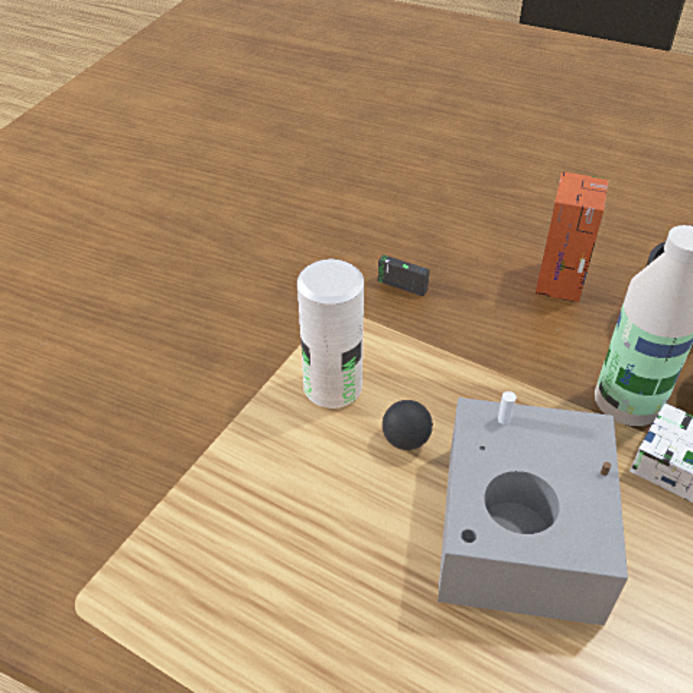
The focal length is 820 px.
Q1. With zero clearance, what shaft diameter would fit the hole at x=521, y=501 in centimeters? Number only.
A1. 5.3

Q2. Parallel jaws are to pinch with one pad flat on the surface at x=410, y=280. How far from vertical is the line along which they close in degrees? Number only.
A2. 90

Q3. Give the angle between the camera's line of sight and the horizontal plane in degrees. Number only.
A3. 46

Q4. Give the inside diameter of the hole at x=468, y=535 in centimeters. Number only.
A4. 1.1

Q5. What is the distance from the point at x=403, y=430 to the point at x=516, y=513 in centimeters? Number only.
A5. 11.1

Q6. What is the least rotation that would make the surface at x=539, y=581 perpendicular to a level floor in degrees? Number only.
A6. 0

